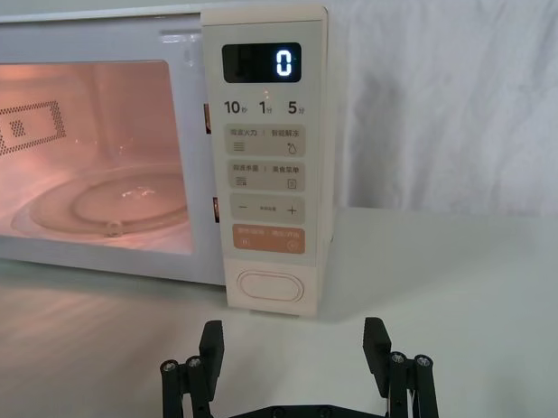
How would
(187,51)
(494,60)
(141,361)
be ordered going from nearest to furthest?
(187,51), (141,361), (494,60)

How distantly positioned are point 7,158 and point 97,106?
0.173 m

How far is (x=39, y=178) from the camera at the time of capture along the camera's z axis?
1.675 ft

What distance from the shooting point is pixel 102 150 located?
605 mm

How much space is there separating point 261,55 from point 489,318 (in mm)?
302

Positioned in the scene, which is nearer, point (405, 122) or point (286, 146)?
point (286, 146)

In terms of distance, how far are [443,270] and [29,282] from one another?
0.458 m

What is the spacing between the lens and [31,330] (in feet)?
1.040

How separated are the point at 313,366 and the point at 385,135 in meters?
0.423

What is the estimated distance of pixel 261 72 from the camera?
0.772 feet

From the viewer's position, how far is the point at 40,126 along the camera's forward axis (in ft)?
1.687

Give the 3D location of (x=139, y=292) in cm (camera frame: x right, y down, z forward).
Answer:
(-14.5, 8.6, 36.6)

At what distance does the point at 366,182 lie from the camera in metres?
0.629

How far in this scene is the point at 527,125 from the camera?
1.783 feet

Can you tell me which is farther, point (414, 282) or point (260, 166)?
point (414, 282)

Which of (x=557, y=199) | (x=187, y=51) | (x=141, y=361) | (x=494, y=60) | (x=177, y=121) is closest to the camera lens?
(x=187, y=51)

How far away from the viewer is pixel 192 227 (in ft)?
0.977

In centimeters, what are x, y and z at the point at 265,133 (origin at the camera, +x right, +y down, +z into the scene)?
(-1.0, -5.3, 25.1)

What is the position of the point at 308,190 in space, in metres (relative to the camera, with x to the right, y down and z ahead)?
(0.022, -0.014, 0.263)

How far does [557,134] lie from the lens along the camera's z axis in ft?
1.773

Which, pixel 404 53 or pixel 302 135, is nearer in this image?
pixel 302 135

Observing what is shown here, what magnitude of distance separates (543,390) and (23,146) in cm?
63.3

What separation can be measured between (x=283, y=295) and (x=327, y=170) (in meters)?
0.114
